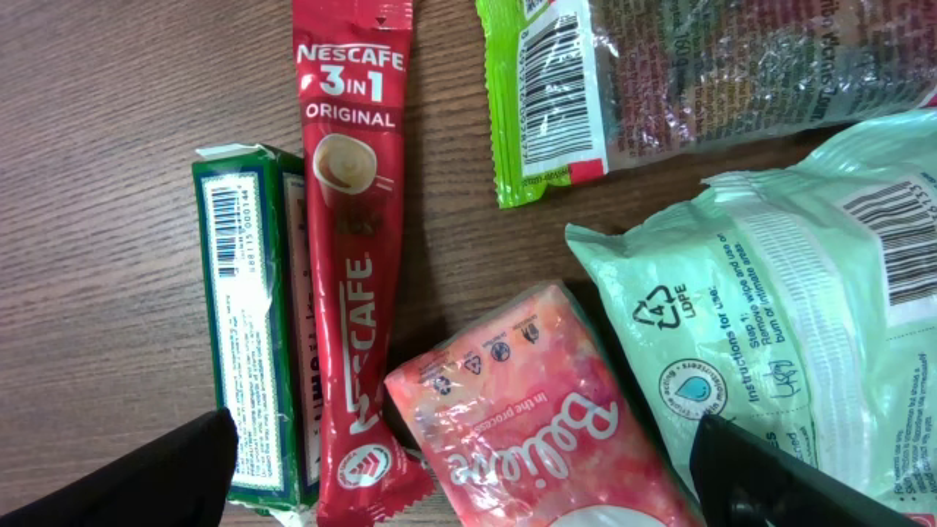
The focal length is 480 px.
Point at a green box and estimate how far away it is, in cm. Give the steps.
Location: (249, 176)
Opposite edges: (211, 335), (314, 324)
Apparent span = √((314 − 211)² + (335 − 324)²) = 104 px
Physical span ≈ 2.8 cm
Depth = focal length × physical span / apparent span = 480 × 2.8 / 104 = 12.9 cm
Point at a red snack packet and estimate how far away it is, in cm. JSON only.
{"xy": [349, 34], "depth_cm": 13.6}
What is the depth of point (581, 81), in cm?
11.1
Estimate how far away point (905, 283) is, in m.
0.091
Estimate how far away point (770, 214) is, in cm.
10.0
